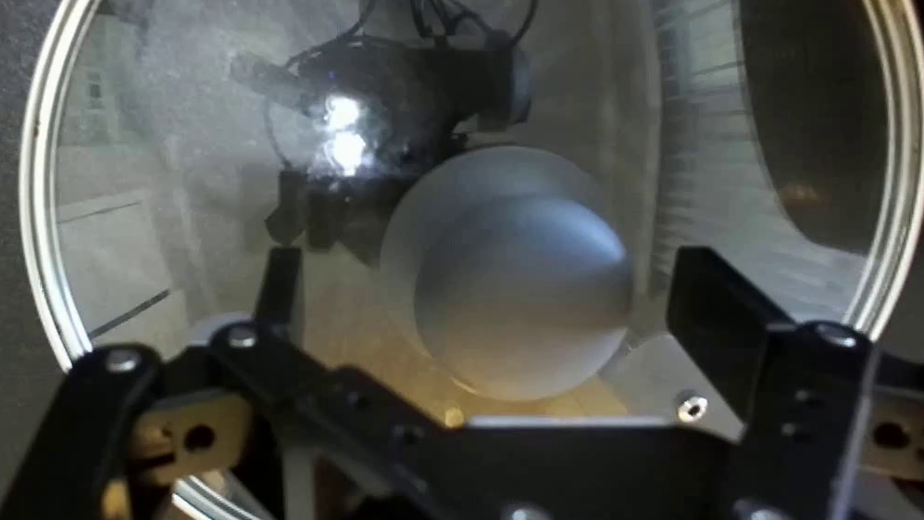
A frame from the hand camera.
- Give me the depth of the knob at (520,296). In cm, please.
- 15.4 cm.
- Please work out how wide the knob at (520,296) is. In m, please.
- 0.049 m.
